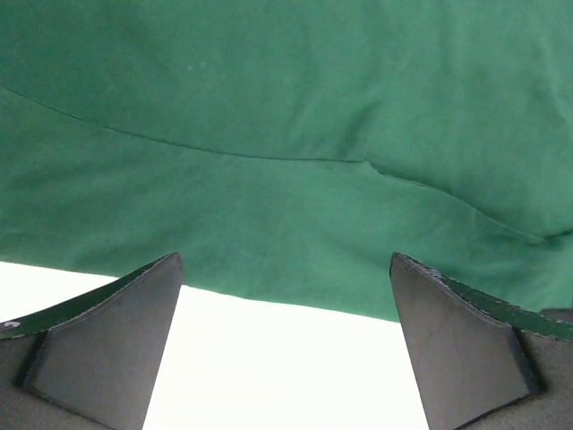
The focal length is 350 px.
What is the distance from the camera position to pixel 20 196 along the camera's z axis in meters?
0.187

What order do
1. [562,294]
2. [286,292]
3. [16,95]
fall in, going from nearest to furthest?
[16,95], [286,292], [562,294]

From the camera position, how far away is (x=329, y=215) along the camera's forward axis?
0.247 metres

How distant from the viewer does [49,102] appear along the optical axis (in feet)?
0.606

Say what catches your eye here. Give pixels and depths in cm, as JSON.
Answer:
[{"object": "green cloth", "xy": [286, 135], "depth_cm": 22.5}]

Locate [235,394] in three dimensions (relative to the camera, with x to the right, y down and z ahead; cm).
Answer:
(-3.3, 12.7, 25.7)

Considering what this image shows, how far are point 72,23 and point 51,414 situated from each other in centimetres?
18.8

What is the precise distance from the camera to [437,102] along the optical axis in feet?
0.877

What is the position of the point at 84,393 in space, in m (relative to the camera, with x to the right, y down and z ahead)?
(-0.045, 0.040, 0.081)

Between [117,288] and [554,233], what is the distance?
0.388m

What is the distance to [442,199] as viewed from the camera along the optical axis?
10.97 inches

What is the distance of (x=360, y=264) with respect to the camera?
265mm

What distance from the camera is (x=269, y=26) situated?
21.4 centimetres

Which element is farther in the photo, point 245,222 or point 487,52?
point 487,52

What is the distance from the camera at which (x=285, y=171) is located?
228 mm

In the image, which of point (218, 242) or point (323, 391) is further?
point (323, 391)

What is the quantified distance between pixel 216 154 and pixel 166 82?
1.88 inches

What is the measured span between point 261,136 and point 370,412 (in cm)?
25.2
